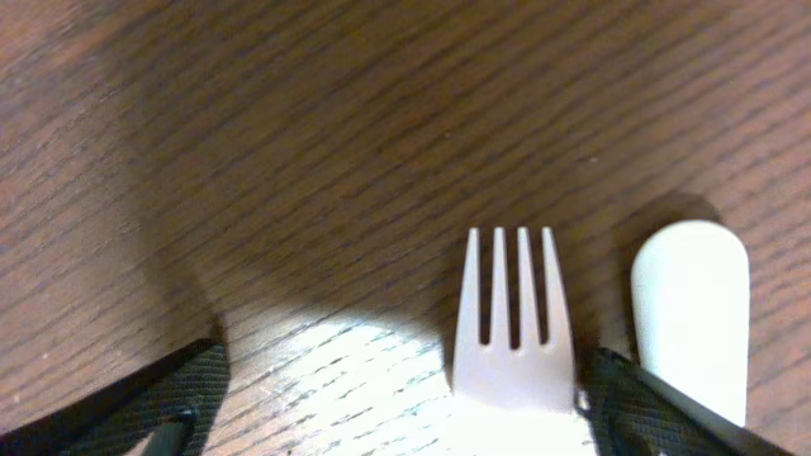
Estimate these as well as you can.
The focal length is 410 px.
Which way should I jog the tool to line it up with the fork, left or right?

Right.

